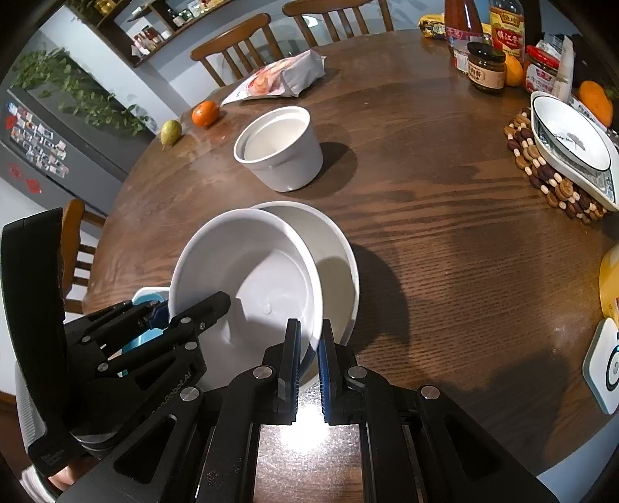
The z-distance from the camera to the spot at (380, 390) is 7 centimeters.
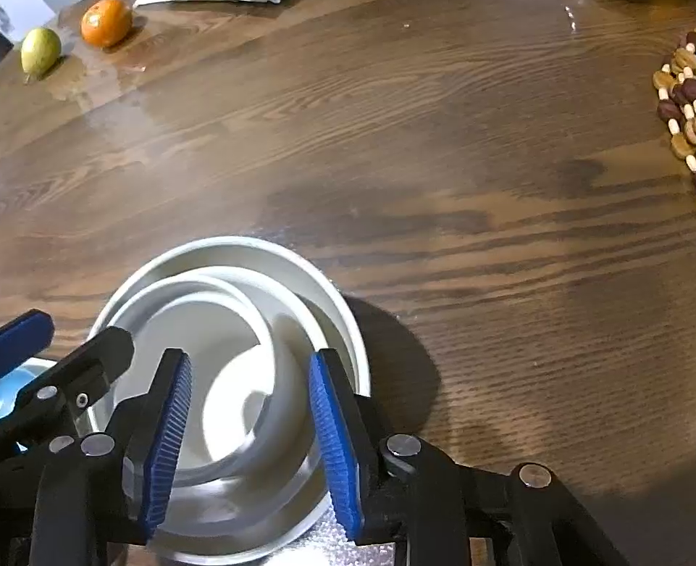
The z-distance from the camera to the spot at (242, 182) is 28 centimeters.
